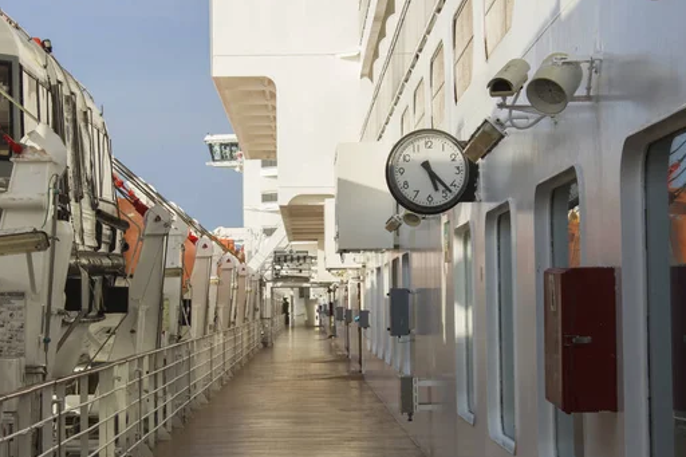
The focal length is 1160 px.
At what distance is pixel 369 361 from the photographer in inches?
855

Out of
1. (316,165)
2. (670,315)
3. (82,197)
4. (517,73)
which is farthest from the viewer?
(316,165)

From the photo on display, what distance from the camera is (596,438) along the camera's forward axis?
4.88 meters

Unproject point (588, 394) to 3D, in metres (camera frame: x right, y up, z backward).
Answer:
(0.96, -0.65, -4.57)

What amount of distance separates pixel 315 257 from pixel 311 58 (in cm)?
3108

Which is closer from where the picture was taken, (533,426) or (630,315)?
(630,315)

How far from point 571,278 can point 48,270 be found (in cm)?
477

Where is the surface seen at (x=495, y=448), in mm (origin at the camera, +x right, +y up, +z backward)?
(976, -1411, -7479)

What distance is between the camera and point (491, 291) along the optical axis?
25.6 feet

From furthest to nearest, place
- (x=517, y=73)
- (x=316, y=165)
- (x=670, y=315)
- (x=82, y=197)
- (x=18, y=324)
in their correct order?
(x=316, y=165) > (x=82, y=197) > (x=18, y=324) > (x=517, y=73) > (x=670, y=315)

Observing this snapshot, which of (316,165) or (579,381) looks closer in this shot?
(579,381)

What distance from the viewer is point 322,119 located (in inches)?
1066

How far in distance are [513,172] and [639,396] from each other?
2523 mm

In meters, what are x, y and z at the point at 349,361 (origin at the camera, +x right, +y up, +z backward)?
(0.15, -3.41, -29.88)

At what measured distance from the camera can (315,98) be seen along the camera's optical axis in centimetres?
2733

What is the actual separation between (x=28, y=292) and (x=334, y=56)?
19523 millimetres

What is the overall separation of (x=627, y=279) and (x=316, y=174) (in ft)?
72.6

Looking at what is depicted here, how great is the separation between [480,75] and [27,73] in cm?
477

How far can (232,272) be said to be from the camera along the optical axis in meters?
28.1

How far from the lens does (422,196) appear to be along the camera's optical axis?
821 centimetres

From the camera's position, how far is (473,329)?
836 centimetres

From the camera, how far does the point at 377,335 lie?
66.6 feet

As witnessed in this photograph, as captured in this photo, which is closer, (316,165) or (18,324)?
(18,324)
